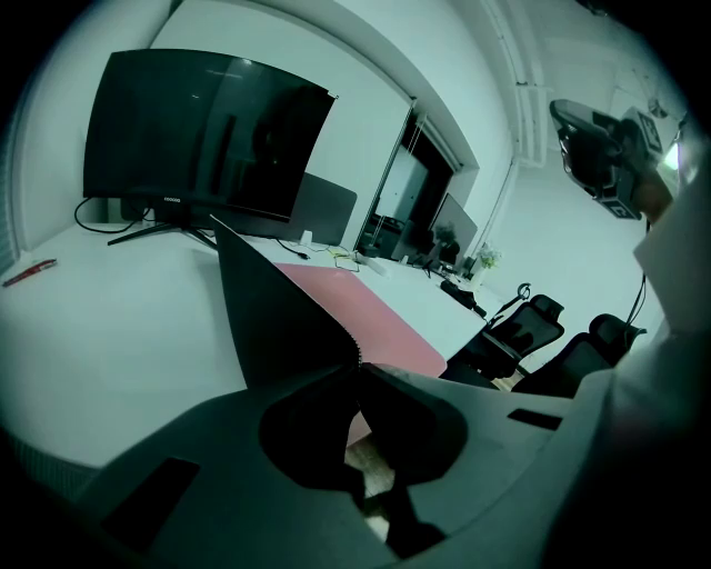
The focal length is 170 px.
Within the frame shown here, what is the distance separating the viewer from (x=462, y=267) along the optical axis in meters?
1.85

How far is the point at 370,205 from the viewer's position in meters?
1.03

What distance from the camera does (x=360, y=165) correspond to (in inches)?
32.84

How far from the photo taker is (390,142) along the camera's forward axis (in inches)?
33.09

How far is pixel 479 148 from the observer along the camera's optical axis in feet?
3.48

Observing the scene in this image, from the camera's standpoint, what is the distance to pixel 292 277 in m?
0.39

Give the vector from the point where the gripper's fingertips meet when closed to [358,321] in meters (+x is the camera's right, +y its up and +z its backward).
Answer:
(-0.001, -0.025, -0.229)

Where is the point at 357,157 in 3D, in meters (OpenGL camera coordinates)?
(0.013, 0.694, -0.798)

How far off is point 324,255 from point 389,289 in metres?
0.28

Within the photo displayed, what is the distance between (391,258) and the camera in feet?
3.35

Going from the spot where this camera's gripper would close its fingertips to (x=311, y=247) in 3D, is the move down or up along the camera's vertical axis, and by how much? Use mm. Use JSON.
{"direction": "up", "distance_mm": 203}

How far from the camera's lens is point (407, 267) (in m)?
1.04

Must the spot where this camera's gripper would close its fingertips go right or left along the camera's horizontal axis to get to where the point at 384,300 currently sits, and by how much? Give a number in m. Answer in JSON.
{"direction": "right", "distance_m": 0.080}

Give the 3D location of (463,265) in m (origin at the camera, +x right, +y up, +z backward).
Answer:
(1.347, 0.227, -1.863)

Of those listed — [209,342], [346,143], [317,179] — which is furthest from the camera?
[346,143]

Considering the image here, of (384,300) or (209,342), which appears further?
(384,300)

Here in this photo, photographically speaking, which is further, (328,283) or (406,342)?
(328,283)

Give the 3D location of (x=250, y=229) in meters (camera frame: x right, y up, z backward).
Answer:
(-0.367, 0.190, -0.522)

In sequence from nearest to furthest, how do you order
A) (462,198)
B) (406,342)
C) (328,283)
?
(406,342)
(328,283)
(462,198)

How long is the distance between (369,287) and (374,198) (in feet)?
2.47

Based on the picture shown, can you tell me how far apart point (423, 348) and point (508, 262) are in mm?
2889

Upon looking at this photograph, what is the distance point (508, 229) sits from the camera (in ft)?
6.73

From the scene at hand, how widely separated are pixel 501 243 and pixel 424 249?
90.04 inches

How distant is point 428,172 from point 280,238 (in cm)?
145.0

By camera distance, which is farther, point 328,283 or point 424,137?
point 424,137

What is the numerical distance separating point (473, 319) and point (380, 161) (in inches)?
39.53

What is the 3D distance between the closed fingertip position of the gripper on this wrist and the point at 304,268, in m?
0.40
